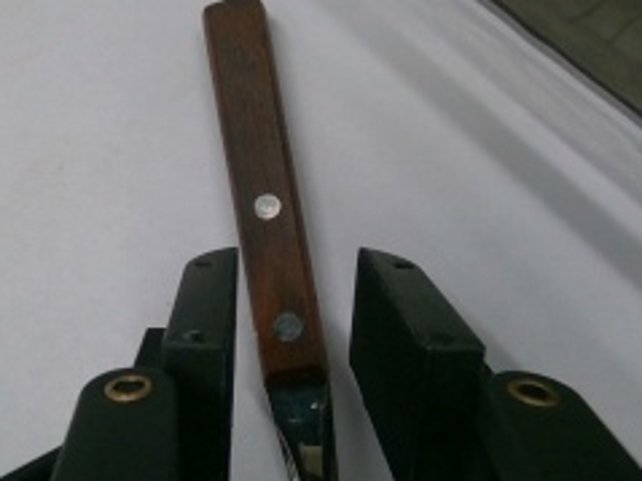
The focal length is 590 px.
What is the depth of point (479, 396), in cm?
6.9
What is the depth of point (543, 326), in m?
0.119
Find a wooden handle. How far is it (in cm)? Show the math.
Pixel: (261, 167)
Edges: (235, 197), (293, 186)
Span in the image = √((293 − 235)² + (197 − 186)²) = 59 px
Real span ≈ 1.1 cm
Distance = focal length × real span ÷ span in the image = 590 × 1.1 ÷ 59 = 11.0 cm
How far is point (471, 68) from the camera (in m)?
0.144
